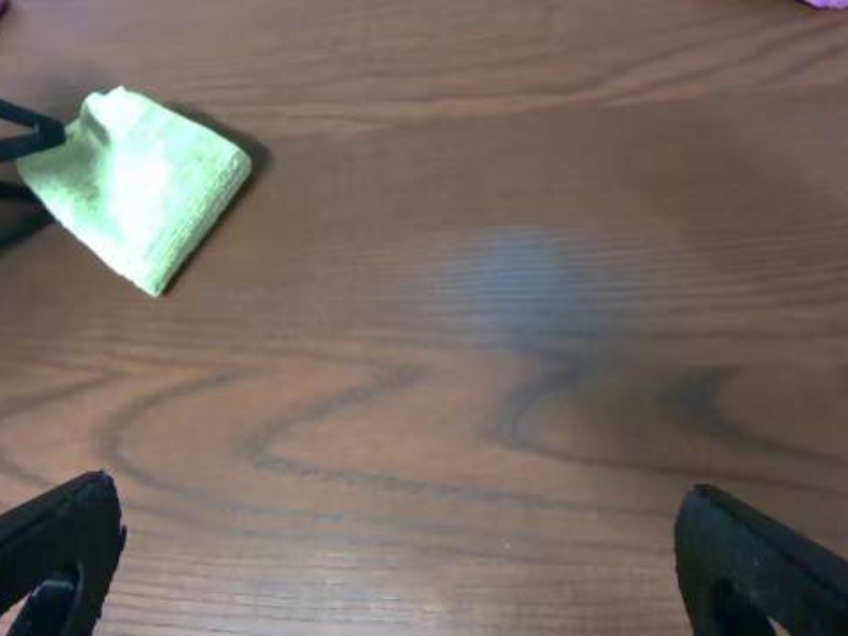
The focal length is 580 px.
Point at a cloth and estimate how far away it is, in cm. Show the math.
Pixel: (138, 182)
Opposite edges: (80, 239), (174, 113)
Apparent size = √((174 − 80)² + (239 − 113)²) = 157 px
True size ≈ 10.5 cm
Distance from the camera = focal length × true size ÷ apparent size = 580 × 10.5 ÷ 157 = 38.8 cm
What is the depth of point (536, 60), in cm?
39.8
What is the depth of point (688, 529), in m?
0.09
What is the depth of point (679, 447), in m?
0.28
